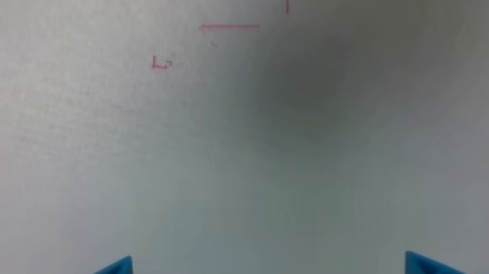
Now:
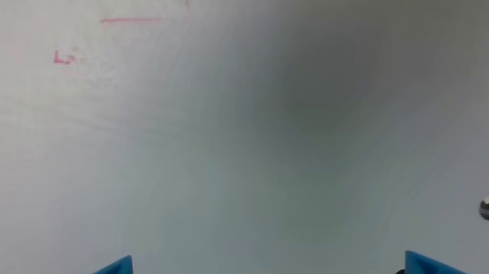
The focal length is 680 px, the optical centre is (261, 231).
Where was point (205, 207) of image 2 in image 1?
[294, 213]
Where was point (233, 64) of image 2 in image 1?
[331, 73]
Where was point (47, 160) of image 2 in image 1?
[143, 165]
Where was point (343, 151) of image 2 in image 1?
[434, 159]
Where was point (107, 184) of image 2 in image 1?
[199, 190]
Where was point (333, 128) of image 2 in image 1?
[425, 137]
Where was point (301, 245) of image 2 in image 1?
[387, 251]
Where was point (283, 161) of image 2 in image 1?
[374, 168]
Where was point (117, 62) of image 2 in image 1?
[217, 70]
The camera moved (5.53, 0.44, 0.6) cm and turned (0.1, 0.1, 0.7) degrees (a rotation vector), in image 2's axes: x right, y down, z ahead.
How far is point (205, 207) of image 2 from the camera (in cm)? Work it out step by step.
In image 1: (294, 213)
Lens distortion: small
Without the rotation = (294, 213) rotated by (-0.1, -0.1, -0.7) degrees = (293, 214)
Shift in x = 293 - 205 = 88 px
Pixels from centre = 293 - 261 = 32 px
Depth = (focal length × move right - pixels from centre × move ahead) / shift = (680 × 5.53 - 32 × 0.6) / 88 = (3760.4 - 19.2) / 88 = 3741.2 / 88 = 42.5 cm
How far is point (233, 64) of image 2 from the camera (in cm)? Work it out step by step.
In image 1: (331, 73)
Lens distortion: small
Without the rotation = (331, 73) rotated by (-0.1, -0.1, -0.7) degrees = (328, 73)
Shift in x = 328 - 233 = 95 px
Pixels from centre = 328 - 261 = 67 px
Depth = (focal length × move right - pixels from centre × move ahead) / shift = (680 × 5.53 - 67 × 0.6) / 95 = (3760.4 - 40.2) / 95 = 3720.2 / 95 = 39.2 cm
